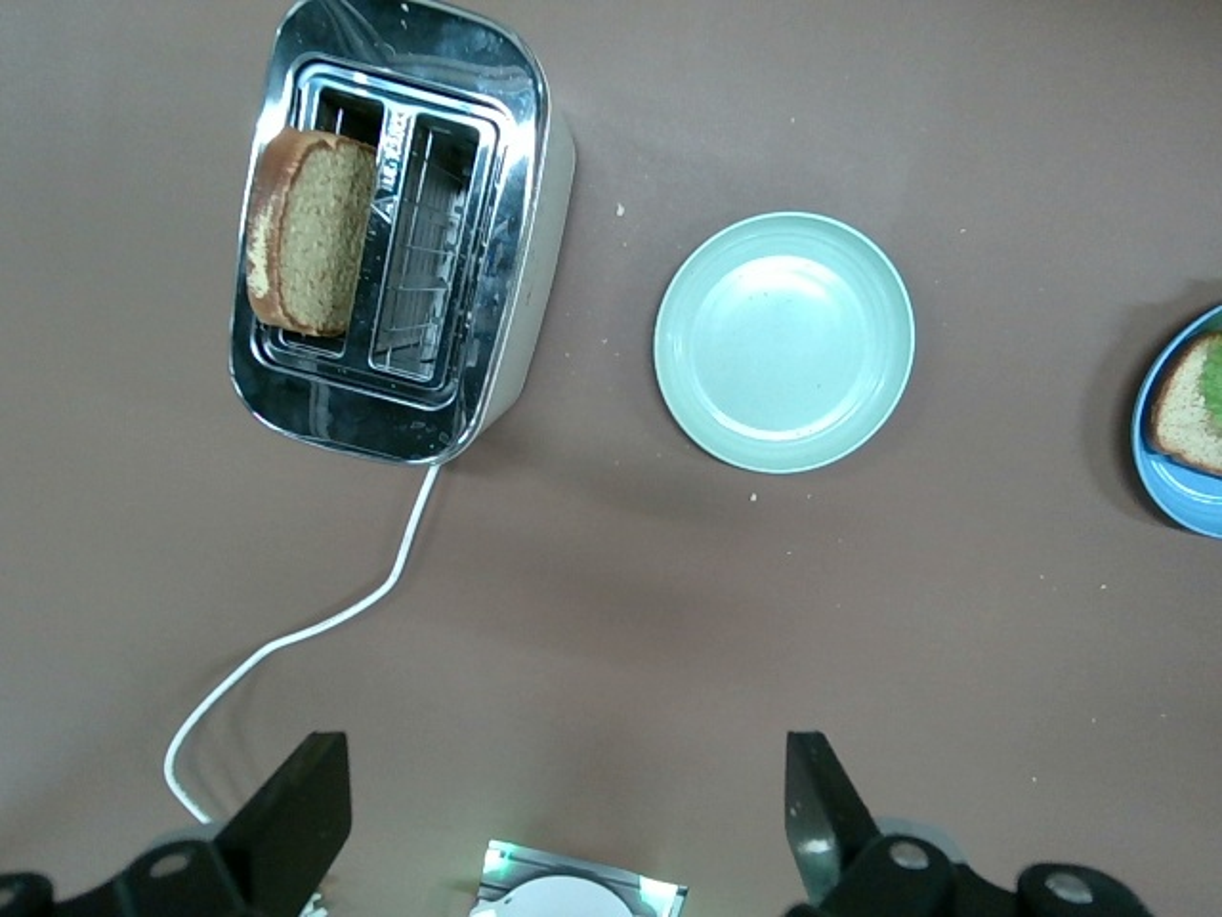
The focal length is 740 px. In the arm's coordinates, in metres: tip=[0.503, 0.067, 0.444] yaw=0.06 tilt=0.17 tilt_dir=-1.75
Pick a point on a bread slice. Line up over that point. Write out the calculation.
Bread slice: at (312, 190)
Going straight down, the gripper lands at: (626, 401)
Gap right in the picture ≈ -0.149 m
Gap up in the picture ≈ 0.145 m
Picture right, in the arm's axes = (cos(yaw), sin(yaw)) = (cos(0.06), sin(0.06)) = (0.998, 0.060)
Picture up, in the arm's axes = (-sin(yaw), cos(yaw)) = (-0.060, 0.998)
Move = gap right × picture right + gap up × picture up = -0.149 × (0.998, 0.060) + 0.145 × (-0.060, 0.998) = (-0.157, 0.136) m
New position = tip + move = (0.503, 0.067) + (-0.157, 0.136) = (0.346, 0.203) m
Length of the move = √((-0.157)² + 0.136²) = 0.208 m
Already lined up (within 0.02 m)? 0.208 ≥ 0.02, so no
